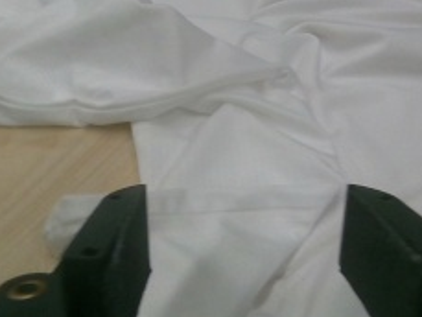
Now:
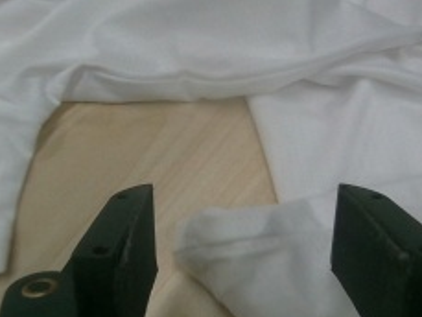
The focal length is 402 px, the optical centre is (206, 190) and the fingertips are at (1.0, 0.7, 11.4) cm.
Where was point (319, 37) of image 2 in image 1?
[192, 71]
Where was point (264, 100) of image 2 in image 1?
[143, 125]
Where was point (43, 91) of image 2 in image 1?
out of view
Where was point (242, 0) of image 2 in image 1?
[129, 38]
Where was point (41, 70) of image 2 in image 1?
out of view
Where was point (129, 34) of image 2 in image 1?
[31, 65]
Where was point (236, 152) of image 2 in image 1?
[115, 170]
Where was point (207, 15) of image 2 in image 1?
[99, 51]
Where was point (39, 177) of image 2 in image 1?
out of view
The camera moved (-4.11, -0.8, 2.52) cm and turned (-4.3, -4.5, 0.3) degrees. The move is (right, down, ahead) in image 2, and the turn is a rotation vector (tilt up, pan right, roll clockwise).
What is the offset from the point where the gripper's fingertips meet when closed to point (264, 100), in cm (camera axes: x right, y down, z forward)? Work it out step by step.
In image 1: (143, 125)
Lens distortion: small
Without the rotation = (143, 125) rotated by (4.3, 4.5, -0.3) degrees = (174, 95)
Shift in x = 174 - 264 = -90 px
Pixels from centre = 174 - 206 = -32 px
Depth = (focal length · move right - pixels from centre · move ahead) / shift = (402 · (-4.11) - (-32) · 2.52) / (-90) = (-1652.22 - (-80.64)) / (-90) = -1571.58 / (-90) = 17.5 cm
Right of the camera = (x - centre x) · depth / focal length = (264 - 206) · 17.5 / 402 = 2.5 cm
Down from the camera = (y - centre y) · depth / focal length = (100 - 190) · 17.5 / 402 = -3.9 cm
Offset = (right, down, depth) - fingertips = (2.5, -3.9, 17.5) - (1.0, 0.7, 11.4) = (1.5, -4.6, 6.1) cm
Is that point where the fingertips would close? no
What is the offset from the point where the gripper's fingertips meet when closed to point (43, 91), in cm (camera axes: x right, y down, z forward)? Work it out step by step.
In image 1: out of view, so can't triangulate
Depth by eye ≈ 16.6 cm
Right of the camera = (x - centre x) · depth / focal length = (43 - 206) · 16.6 / 402 = -6.7 cm
Down from the camera = (y - centre y) · depth / focal length = (91 - 190) · 16.6 / 402 = -4.1 cm
Offset = (right, down, depth) - fingertips = (-6.7, -4.1, 16.6) - (1.0, 0.7, 11.4) = (-7.7, -4.8, 5.2) cm
Is that point where the fingertips would close? no
